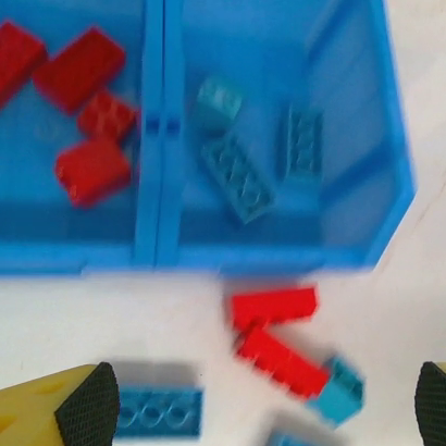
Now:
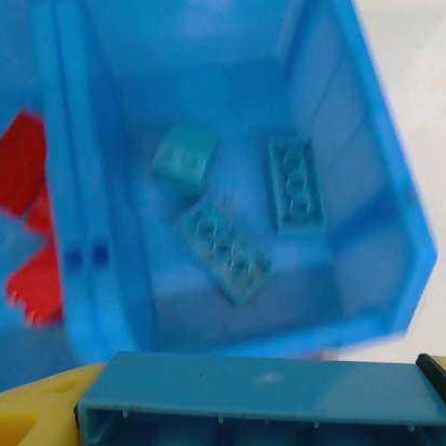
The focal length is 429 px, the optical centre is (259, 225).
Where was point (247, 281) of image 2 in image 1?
[253, 206]
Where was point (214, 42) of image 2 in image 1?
[260, 18]
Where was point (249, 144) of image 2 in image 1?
[270, 107]
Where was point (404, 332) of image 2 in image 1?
[372, 267]
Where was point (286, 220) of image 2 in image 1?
[293, 168]
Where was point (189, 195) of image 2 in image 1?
[218, 130]
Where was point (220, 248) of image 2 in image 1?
[236, 176]
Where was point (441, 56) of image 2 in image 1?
[430, 81]
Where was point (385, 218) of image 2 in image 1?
[379, 167]
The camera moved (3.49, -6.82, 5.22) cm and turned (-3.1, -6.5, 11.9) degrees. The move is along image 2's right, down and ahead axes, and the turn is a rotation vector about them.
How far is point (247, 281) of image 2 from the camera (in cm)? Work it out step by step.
Same point in image 1: (253, 206)
Lens distortion: small
Without the rotation = (253, 206) rotated by (3.1, 6.5, -11.9) degrees = (295, 179)
Shift in y = 179 − 281 = -102 px
Pixels from centre = 179 − 225 = -46 px
Depth = (focal length × move down − pixels from centre × move ahead) ÷ shift = (429 × (-6.82) − (-46) × 5.22) ÷ (-102) = (-2925.78 − (-240.12)) ÷ (-102) = -2685.66 ÷ (-102) = 26.3 cm
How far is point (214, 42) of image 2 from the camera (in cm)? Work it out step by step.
Same point in image 1: (260, 18)
Lens distortion: small
Without the rotation = (260, 18) rotated by (3.1, 6.5, -11.9) degrees = (263, -12)
Shift in y = -12 − 42 = -54 px
Pixels from centre = -12 − 225 = -237 px
Depth = (focal length × move down − pixels from centre × move ahead) ÷ shift = (429 × (-6.82) − (-237) × 5.22) ÷ (-54) = (-2925.78 − (-1237.14)) ÷ (-54) = -1688.64 ÷ (-54) = 31.3 cm
